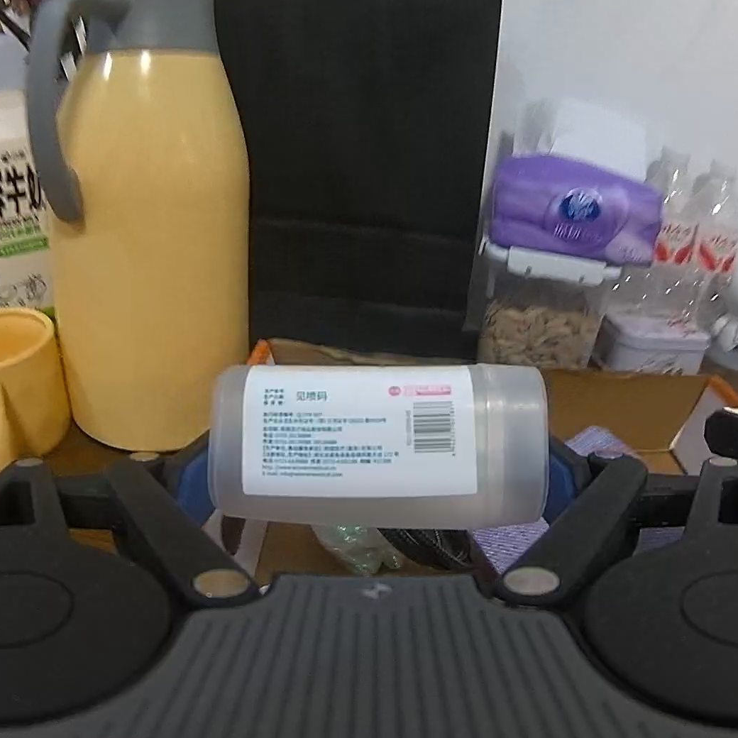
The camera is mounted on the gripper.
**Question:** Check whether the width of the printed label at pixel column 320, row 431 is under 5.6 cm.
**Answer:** yep

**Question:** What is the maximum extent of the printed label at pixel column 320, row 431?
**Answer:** 5.1 cm

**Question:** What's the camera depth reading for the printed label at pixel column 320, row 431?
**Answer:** 11.1 cm

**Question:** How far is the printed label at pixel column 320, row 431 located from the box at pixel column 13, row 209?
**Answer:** 37.6 cm

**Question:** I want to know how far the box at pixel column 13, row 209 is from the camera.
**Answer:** 34.5 cm

